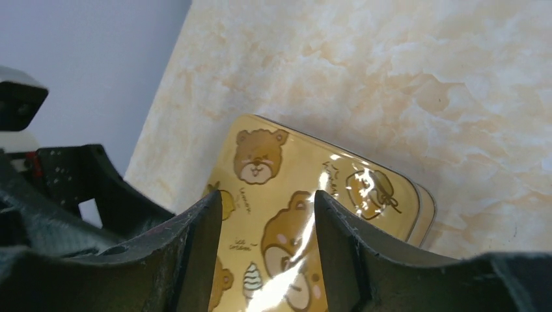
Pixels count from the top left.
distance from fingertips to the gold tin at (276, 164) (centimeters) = 8.3
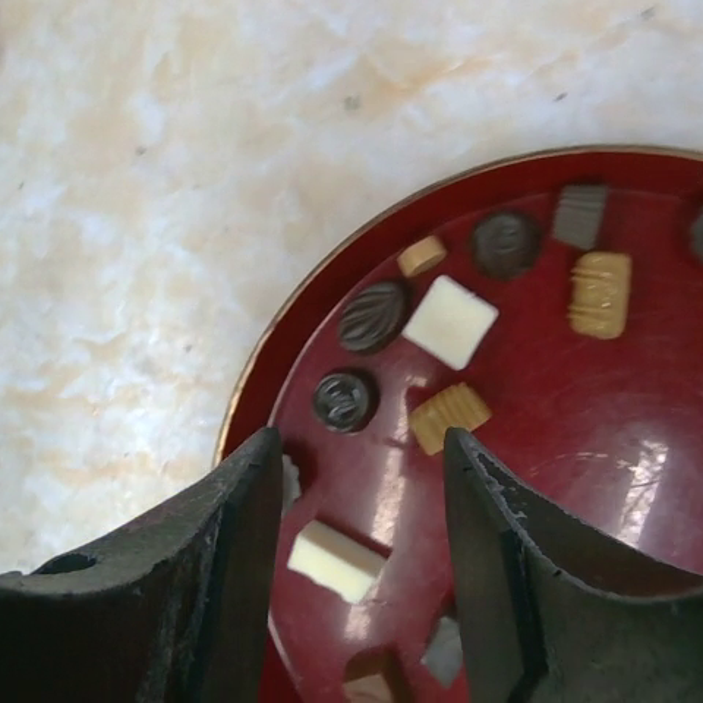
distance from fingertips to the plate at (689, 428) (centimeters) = 16.2
